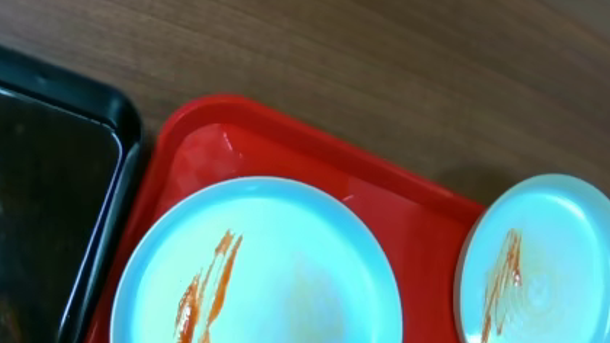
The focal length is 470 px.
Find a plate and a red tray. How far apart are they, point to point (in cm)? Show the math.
Plate: at (259, 268), depth ≈ 30.3 cm
Red tray: at (227, 140), depth ≈ 31.1 cm
Difference across the image ≈ 8.6 cm
Depth difference = 31.1 - 30.3 = 0.8 cm
Total distance = sqrt(difference across the image^2 + depth difference^2) = sqrt(8.6^2 + 0.8^2) = 8.6 cm
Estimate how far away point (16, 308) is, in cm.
25.3
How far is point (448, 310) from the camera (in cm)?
35.9
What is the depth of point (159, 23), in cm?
30.7
